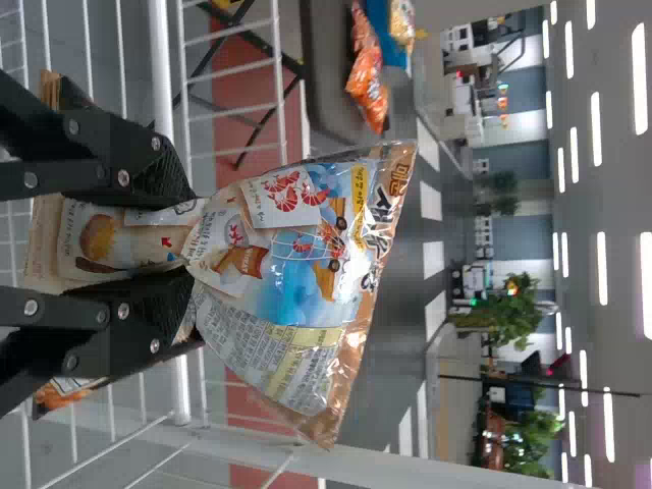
* **the spot at 261,332 distance from lens (centimeters):** 16.0
* **the spot at 105,264 / the spot at 305,17 distance (centimeters):** 95.9
* **shallower of the spot at 358,100 and the spot at 301,311:** spot at 301,311
* **which farther the spot at 261,211 or the spot at 305,17:** spot at 305,17
* **the spot at 105,264 z distance from camera (centimeters):** 17.8
* **depth reading for the spot at 136,227 (centimeters):** 17.2
* **measured distance the spot at 261,332 to the spot at 301,311 (centimeters):** 1.9
* **the spot at 261,211–the spot at 358,100 distance (centimeters):** 108.8
